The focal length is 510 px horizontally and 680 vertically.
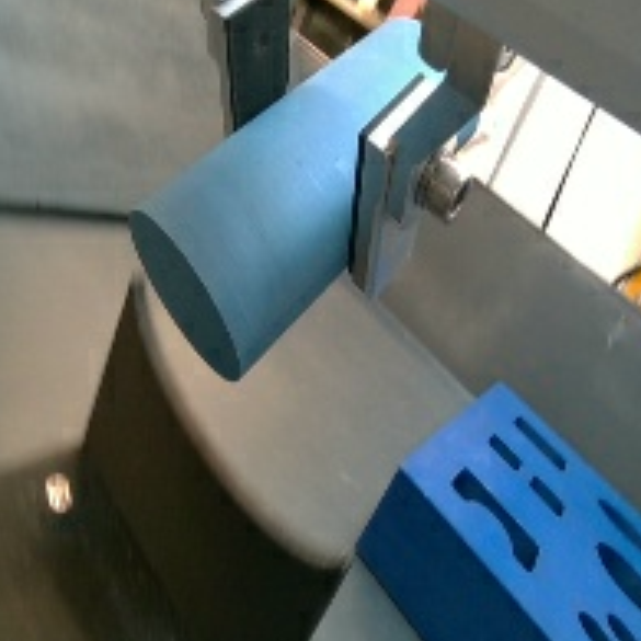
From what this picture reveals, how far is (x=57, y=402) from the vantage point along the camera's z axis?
0.245 metres

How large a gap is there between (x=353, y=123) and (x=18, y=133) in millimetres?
304

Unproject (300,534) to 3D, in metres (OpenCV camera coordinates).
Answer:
(-0.011, 0.086, 0.278)

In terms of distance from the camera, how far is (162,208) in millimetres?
110

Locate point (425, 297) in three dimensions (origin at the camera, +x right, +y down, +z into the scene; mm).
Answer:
(117, -20, 582)

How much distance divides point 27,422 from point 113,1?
30.8 centimetres

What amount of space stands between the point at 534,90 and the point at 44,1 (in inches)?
22.29

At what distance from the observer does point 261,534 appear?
176mm

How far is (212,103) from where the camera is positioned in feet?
1.674

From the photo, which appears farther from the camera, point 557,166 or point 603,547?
point 557,166

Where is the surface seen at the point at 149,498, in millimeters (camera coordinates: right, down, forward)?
(-69, 54, 204)

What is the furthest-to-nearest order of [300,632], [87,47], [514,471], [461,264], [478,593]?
[461,264], [87,47], [514,471], [478,593], [300,632]

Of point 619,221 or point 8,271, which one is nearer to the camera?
point 8,271

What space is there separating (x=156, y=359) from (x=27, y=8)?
275 mm

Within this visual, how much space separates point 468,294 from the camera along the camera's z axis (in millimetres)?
563

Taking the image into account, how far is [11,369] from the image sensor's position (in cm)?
24.2

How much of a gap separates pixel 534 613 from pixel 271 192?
21.4 cm

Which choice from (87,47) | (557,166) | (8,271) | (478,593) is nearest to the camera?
(478,593)

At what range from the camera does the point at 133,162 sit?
1.360 feet

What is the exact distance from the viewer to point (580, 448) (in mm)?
514

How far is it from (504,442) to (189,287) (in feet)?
1.037

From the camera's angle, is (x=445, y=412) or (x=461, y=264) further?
(x=461, y=264)

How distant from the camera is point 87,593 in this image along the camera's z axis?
0.184 meters
